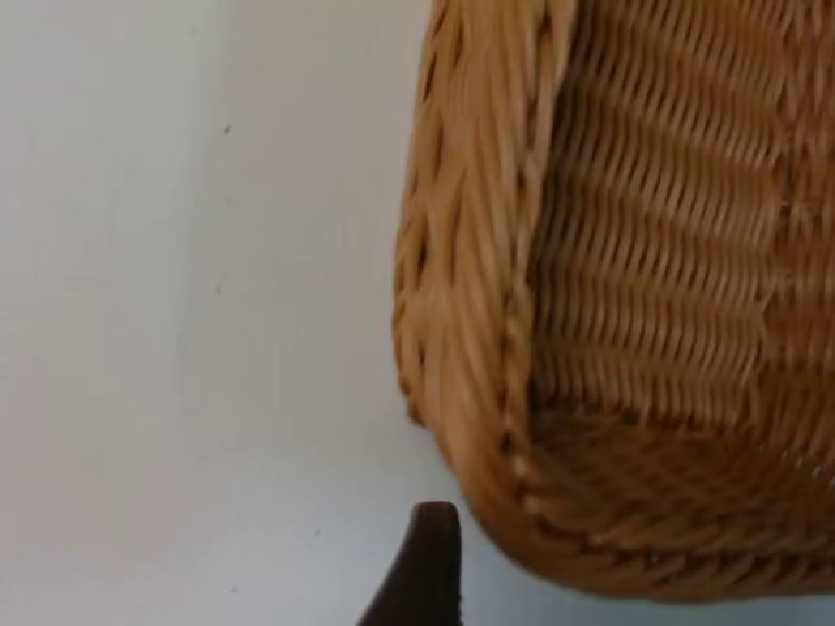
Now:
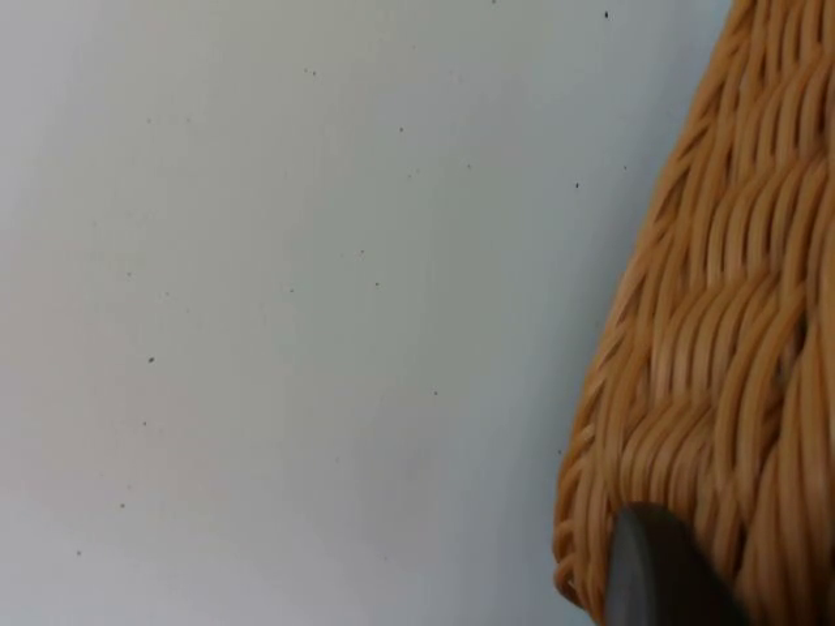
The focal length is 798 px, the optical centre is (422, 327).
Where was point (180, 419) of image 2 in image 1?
[267, 202]
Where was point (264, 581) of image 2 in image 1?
[375, 369]
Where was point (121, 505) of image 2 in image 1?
[220, 291]
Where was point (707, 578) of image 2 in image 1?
on the gripper
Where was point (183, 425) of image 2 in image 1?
[271, 209]
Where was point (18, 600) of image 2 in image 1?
[130, 387]
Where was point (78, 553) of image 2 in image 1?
[184, 340]
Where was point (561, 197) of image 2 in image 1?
out of view
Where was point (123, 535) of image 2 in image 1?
[226, 321]
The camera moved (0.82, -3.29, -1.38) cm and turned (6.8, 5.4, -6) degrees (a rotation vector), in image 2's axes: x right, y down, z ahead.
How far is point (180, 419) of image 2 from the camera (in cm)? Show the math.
In image 1: (267, 202)
Lens distortion: small
With the camera's turn undone = (267, 202) rotated by (-6.8, -5.4, 6) degrees = (199, 276)
Disparity in y = 276 − 419 = -143 px
Pixels from centre = 276 − 327 = -51 px
Depth = (focal length × move down − pixels from centre × move ahead) ÷ disparity = (798 × (-3.29) − (-51) × (-1.38)) ÷ (-143) = (-2625.42 − 70.38) ÷ (-143) = -2695.8 ÷ (-143) = 18.9 cm
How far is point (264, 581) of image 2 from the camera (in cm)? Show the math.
In image 1: (375, 369)
Lens distortion: small
With the camera's turn undone = (375, 369) rotated by (-6.8, -5.4, 6) degrees = (289, 457)
Disparity in y = 457 − 581 = -124 px
Pixels from centre = 457 − 327 = 130 px
Depth = (focal length × move down − pixels from centre × move ahead) ÷ disparity = (798 × (-3.29) − 130 × (-1.38)) ÷ (-124) = (-2625.42 − (-179.4)) ÷ (-124) = -2446.02 ÷ (-124) = 19.7 cm
